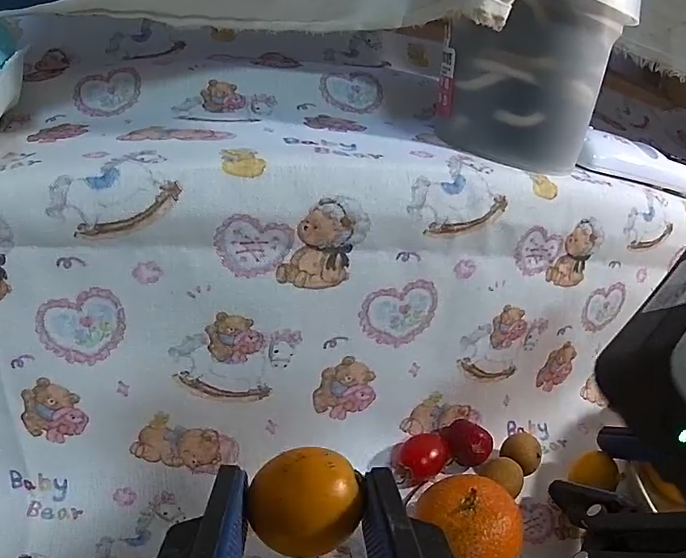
Q1. depth of the grey lidded tub at 536,72
I need it in centimeters.
A1. around 19.7 centimetres

Q2. Compared with the round orange-yellow fruit at 306,513, is the surface at 89,412 closer to the camera? (yes/no)
A2. no

Q3. How far back from the lens is the surface at 455,312? I need it in centimeters.
A3. around 22.3 centimetres

Q4. Farther one, the surface at 402,298 or the surface at 312,44?
A4. the surface at 312,44

Q5. Which is the closer of the two, the surface at 370,364 or the surface at 393,491?
A5. the surface at 393,491

Q6. Tell me the distance from the viewpoint to the surface at 27,529. I need it in centimeters.
A6. around 16.7 centimetres

